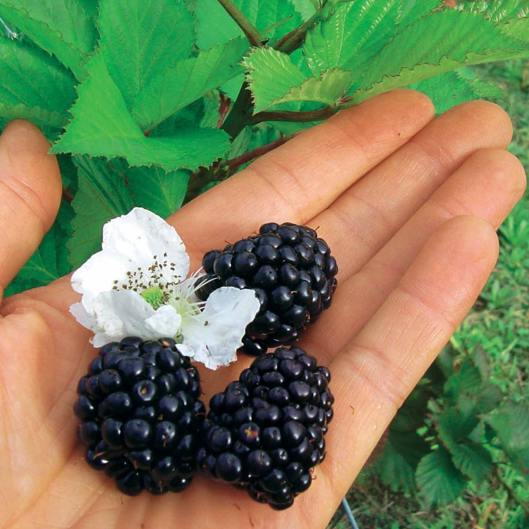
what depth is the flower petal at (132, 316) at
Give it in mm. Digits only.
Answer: 188
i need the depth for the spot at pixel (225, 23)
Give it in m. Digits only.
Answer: 0.216
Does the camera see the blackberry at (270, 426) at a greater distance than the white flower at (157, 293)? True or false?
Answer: false
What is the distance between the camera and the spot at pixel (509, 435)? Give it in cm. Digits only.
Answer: 25.0
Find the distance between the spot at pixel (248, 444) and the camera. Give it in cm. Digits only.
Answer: 17.4
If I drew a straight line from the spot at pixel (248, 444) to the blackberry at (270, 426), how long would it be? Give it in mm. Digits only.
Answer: 5
